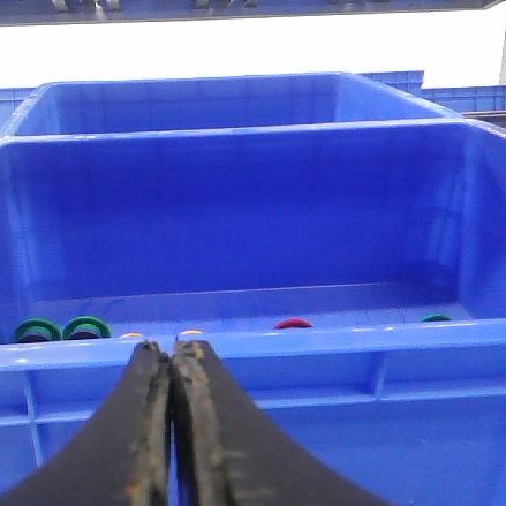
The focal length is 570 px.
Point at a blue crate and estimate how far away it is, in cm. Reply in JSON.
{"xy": [115, 106], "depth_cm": 77.0}
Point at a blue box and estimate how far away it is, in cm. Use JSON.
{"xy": [361, 229], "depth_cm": 53.1}
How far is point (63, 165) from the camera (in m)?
0.484
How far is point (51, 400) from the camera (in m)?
0.214
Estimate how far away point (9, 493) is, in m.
0.062
